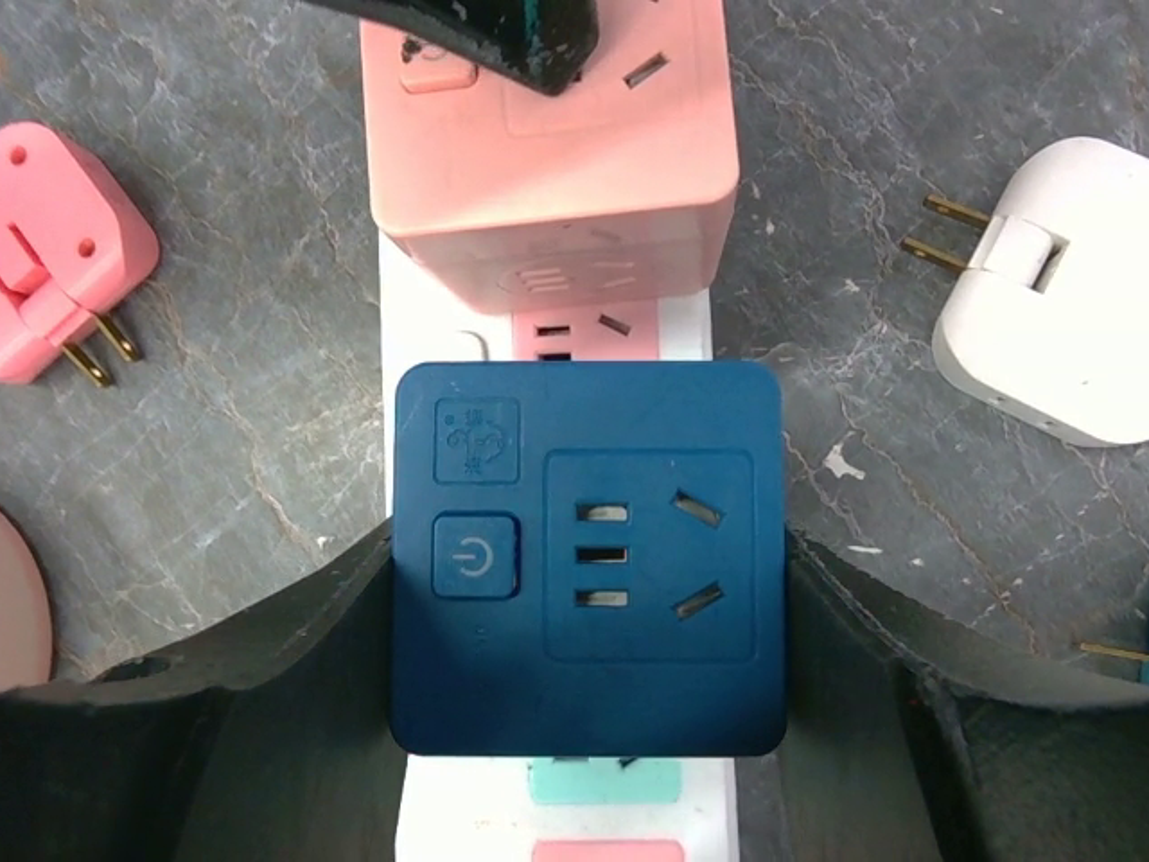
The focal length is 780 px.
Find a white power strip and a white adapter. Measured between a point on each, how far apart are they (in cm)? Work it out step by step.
White power strip: pixel (650, 816), depth ≈ 17.0 cm
White adapter: pixel (1110, 270), depth ≈ 17.9 cm
Offset across the image ≈ 16.3 cm
Depth offset = 17.9 − 17.0 = 0.9 cm
Total distance = √(offset across the image² + depth offset²) = √(16.3² + 0.9²) = 16.3 cm
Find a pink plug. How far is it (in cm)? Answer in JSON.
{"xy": [26, 243], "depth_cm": 21.8}
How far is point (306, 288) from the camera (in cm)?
22.2
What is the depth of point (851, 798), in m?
0.091
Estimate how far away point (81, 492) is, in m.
0.227
